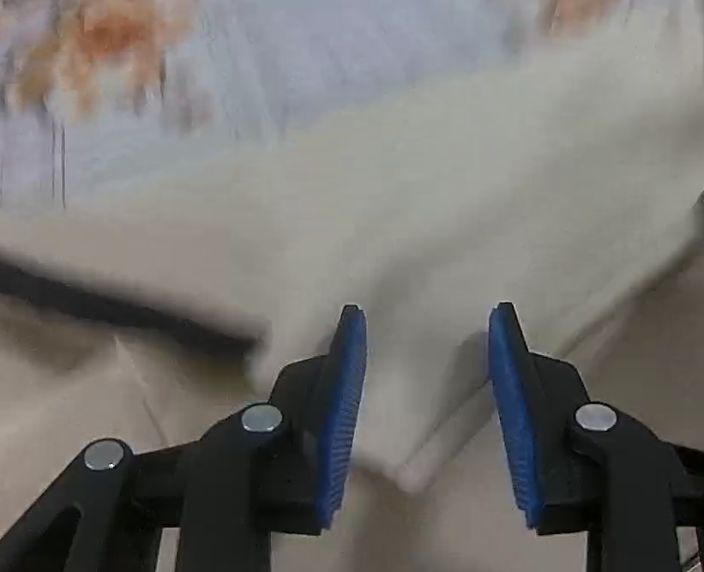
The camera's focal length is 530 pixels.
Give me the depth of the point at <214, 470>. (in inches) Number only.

2.9

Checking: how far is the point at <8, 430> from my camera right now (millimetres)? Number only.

127

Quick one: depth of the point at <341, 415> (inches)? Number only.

3.5

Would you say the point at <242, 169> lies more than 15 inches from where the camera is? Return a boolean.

false

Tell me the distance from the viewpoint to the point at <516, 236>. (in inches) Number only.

5.7

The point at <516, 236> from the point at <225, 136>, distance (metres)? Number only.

0.128

